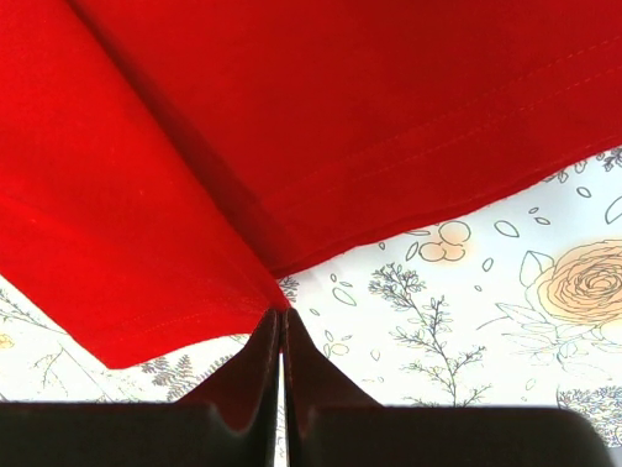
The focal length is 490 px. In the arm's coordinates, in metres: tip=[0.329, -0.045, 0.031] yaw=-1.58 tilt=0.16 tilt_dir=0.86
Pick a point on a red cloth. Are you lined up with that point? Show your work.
Red cloth: pixel (153, 132)
Where the gripper would land: (283, 288)
Error right in the picture ≈ -0.034 m
Error up in the picture ≈ 0.051 m
Picture right, in the arm's axes = (cos(yaw), sin(yaw)) = (cos(-1.58), sin(-1.58)) = (-0.009, -1.000)
Picture up, in the arm's axes = (-sin(yaw), cos(yaw)) = (1.000, -0.009)
Move = error right × picture right + error up × picture up = -0.034 × (-0.009, -1.000) + 0.051 × (1.000, -0.009) = (0.051, 0.034) m
New position = tip + move = (0.329, -0.045) + (0.051, 0.034) = (0.380, -0.011) m
Distance to move = √(0.051² + 0.034²) = 0.061 m
Lined up (within 0.02 m)? 0.061 ≥ 0.02, so no
